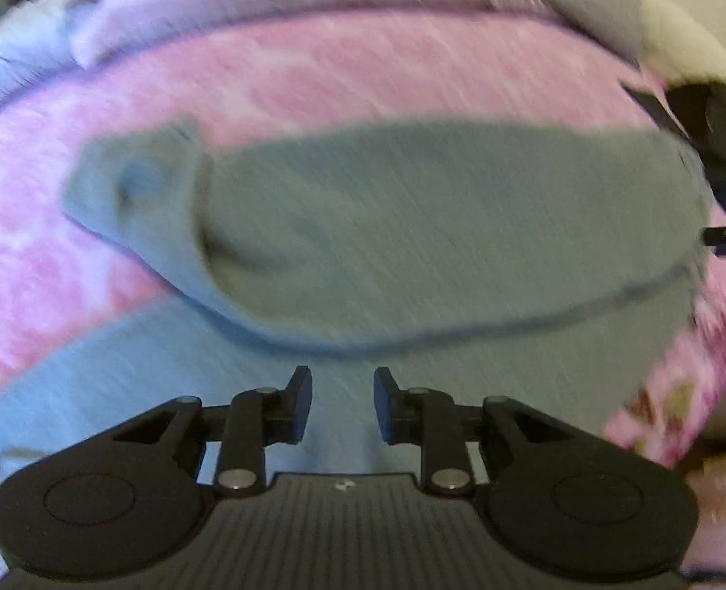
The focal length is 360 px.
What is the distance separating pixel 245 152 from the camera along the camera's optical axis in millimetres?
293

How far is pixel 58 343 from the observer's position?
22.3cm

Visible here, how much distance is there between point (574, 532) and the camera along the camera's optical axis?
43 mm

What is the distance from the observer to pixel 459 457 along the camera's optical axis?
0.228 ft

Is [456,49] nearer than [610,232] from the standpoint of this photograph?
No

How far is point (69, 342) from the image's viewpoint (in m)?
0.224

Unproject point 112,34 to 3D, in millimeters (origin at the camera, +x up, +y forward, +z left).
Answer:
(379, 335, 360)

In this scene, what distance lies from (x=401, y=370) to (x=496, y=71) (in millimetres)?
509

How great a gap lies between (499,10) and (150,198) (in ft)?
2.681

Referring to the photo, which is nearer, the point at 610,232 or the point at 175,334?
the point at 175,334

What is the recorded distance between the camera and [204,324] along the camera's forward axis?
0.237 meters

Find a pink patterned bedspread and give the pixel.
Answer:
[306,74]

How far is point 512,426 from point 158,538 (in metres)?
0.080

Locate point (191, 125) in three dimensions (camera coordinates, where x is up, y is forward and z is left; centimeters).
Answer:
(17.4, 31.6, 17.4)

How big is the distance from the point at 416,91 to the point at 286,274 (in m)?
0.318

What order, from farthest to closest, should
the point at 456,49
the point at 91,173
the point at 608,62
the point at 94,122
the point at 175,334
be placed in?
1. the point at 608,62
2. the point at 456,49
3. the point at 94,122
4. the point at 91,173
5. the point at 175,334

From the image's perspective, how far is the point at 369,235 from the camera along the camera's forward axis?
0.273 metres

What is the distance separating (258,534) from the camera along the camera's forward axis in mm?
47
